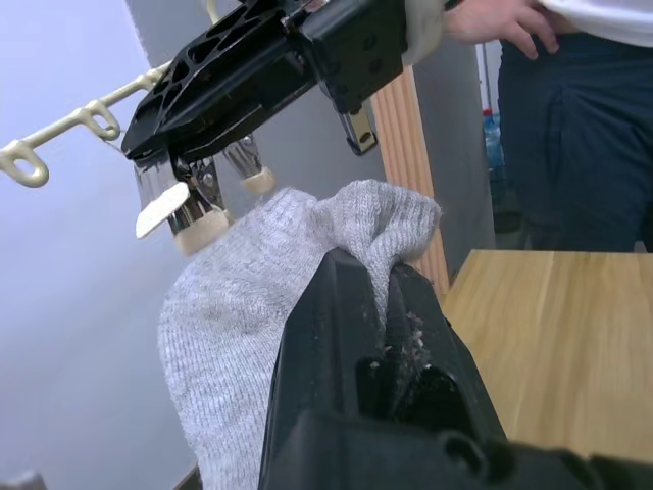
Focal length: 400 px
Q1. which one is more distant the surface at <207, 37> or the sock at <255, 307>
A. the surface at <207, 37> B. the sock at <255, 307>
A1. A.

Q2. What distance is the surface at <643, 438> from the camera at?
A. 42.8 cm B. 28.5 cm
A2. B.

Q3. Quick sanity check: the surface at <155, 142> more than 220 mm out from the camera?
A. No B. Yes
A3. A.

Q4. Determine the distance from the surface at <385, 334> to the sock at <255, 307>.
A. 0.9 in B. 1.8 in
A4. B.

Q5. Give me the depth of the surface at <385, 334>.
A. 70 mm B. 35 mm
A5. A.

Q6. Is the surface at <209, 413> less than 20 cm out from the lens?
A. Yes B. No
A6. A.

